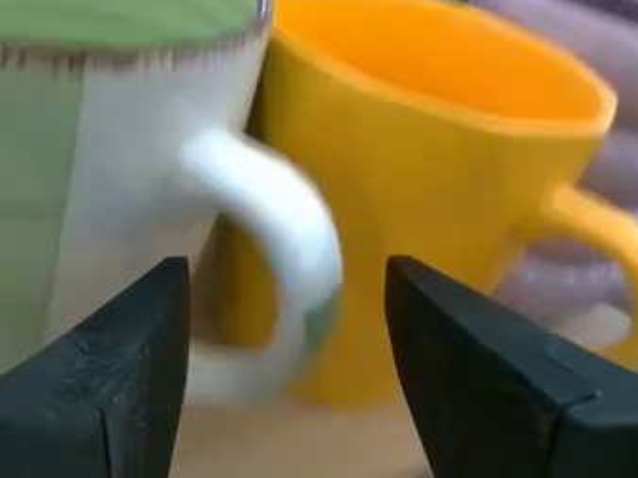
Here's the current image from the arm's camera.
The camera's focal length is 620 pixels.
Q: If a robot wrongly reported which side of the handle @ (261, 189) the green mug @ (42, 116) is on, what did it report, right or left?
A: right
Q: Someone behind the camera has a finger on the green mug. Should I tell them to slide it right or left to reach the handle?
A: right
